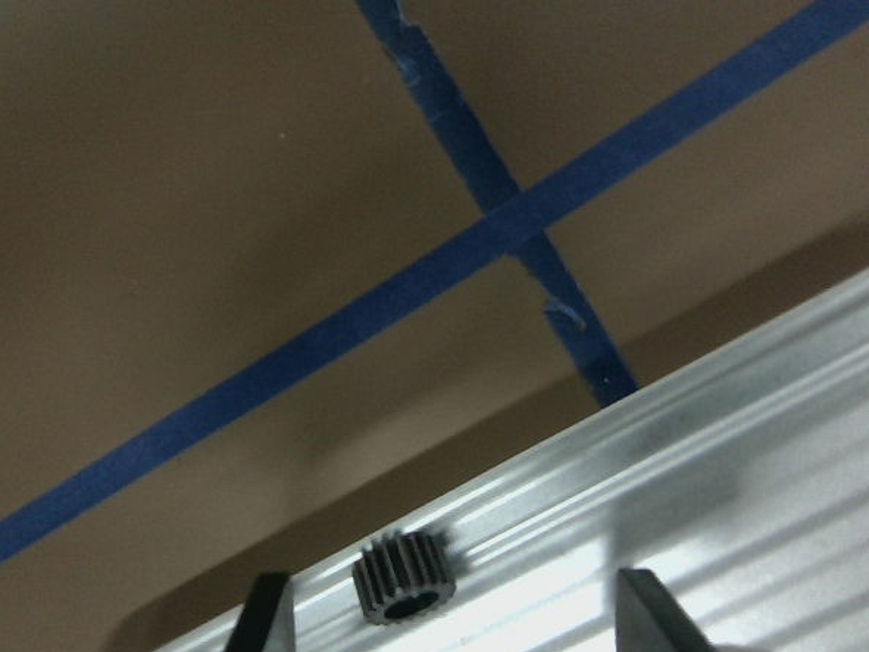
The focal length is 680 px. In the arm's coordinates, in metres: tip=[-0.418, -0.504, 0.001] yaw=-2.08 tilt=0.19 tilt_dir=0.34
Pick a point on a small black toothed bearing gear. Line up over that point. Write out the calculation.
Small black toothed bearing gear: at (403, 577)
Where the gripper would land: (451, 599)
Gap right in the picture: about -0.009 m
Gap up in the picture: about 0.010 m
Picture right, in the arm's axes = (cos(yaw), sin(yaw)) = (cos(-2.08), sin(-2.08)) = (-0.487, -0.873)
Picture up, in the arm's axes = (-sin(yaw), cos(yaw)) = (0.873, -0.487)
Move = gap right * picture right + gap up * picture up = -0.009 * (-0.487, -0.873) + 0.010 * (0.873, -0.487) = (0.013, 0.003) m
New position = tip + move = (-0.418, -0.504) + (0.013, 0.003) = (-0.405, -0.501) m
Distance to move = sqrt(0.013^2 + 0.003^2) = 0.013 m
Lined up to begin with (within 0.02 m)? 0.013 < 0.02, so yes
